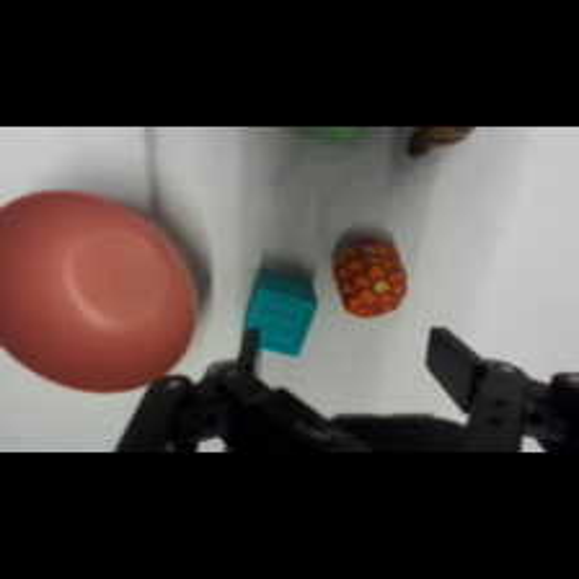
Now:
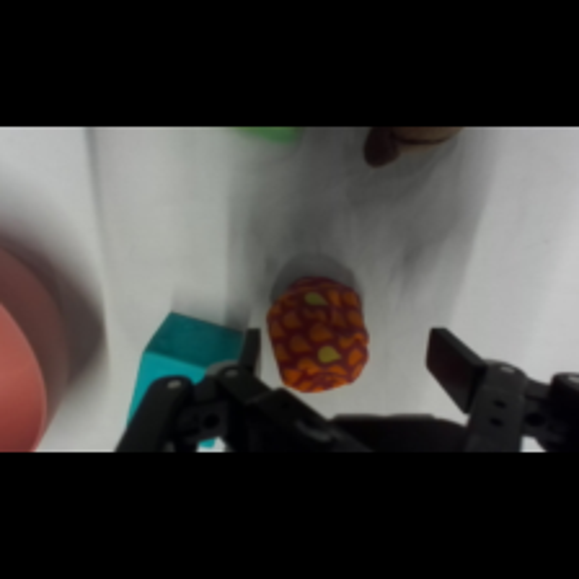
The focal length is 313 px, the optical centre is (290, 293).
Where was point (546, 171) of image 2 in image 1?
[534, 157]
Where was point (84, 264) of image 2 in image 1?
[202, 232]
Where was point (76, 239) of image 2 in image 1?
[198, 214]
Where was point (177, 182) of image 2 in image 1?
[271, 171]
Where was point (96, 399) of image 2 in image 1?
[202, 333]
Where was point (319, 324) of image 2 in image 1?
[375, 266]
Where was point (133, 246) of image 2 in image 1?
[237, 218]
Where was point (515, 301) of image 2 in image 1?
[513, 254]
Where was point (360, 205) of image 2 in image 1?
[399, 185]
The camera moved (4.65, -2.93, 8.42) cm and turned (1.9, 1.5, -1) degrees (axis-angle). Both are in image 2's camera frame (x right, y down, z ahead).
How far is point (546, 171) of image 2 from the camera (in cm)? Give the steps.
In image 1: (534, 157)
Lens distortion: small
With the camera's turn undone = (534, 157) rotated by (-1.9, -1.5, 1) degrees = (520, 176)
Shift in x = 520 - 546 = -26 px
Pixels from centre = 520 - 290 = 230 px
Depth = (focal length * move right - pixels from centre * move ahead) / shift = (313 * 4.65 - 230 * 8.42) / (-26) = (1455.45 - 1936.6) / (-26) = -481.15 / (-26) = 18.5 cm
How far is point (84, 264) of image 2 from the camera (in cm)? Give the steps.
In image 1: (202, 232)
Lens distortion: small
With the camera's turn undone = (202, 232) rotated by (-1.9, -1.5, 1) degrees = (195, 241)
Shift in x = 195 - 84 = 111 px
Pixels from centre = 195 - 290 = -95 px
Depth = (focal length * move right - pixels from centre * move ahead) / shift = (313 * 4.65 - (-95) * 8.42) / 111 = (1455.45 - (-799.9)) / 111 = 2255.35 / 111 = 20.3 cm
